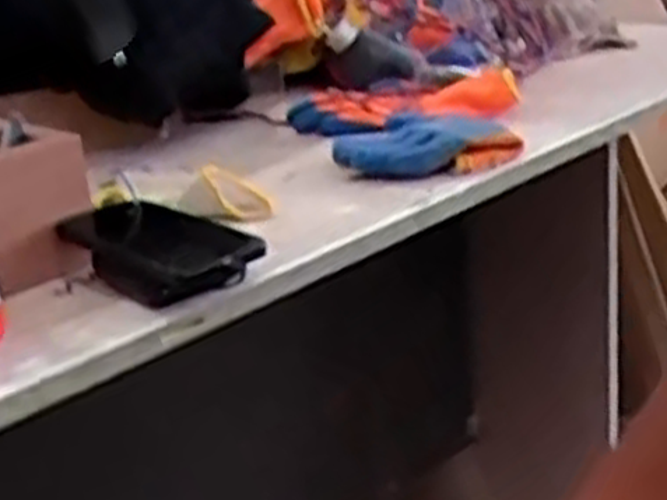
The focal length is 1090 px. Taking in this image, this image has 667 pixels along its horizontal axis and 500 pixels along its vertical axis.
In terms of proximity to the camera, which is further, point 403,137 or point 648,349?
point 648,349

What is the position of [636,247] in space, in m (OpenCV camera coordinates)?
(0.446, -0.003, 1.600)

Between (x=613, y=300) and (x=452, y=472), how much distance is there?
35.5cm

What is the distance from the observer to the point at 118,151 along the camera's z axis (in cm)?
113.0

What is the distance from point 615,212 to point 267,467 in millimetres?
651

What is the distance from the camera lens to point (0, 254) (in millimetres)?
759

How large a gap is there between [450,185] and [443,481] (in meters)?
0.826

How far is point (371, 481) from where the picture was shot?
4.795 feet

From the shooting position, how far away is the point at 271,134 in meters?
1.177

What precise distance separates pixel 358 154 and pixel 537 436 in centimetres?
77.0

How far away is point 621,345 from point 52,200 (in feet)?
3.453

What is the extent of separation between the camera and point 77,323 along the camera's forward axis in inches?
28.48

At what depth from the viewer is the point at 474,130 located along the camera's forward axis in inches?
40.01

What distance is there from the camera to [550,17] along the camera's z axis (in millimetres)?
1426

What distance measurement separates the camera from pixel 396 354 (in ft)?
4.158

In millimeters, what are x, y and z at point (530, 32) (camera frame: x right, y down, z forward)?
(249, -275, 1382)

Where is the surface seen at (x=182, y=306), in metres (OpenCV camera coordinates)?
(-0.100, 0.038, 0.722)

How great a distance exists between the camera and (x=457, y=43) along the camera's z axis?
4.215 ft

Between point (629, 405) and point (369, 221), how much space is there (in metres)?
0.919

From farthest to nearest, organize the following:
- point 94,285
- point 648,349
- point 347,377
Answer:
point 648,349, point 347,377, point 94,285

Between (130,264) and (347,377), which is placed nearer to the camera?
(130,264)

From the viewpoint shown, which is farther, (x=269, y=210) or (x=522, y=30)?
(x=522, y=30)

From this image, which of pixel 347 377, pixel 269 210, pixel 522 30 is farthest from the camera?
pixel 522 30
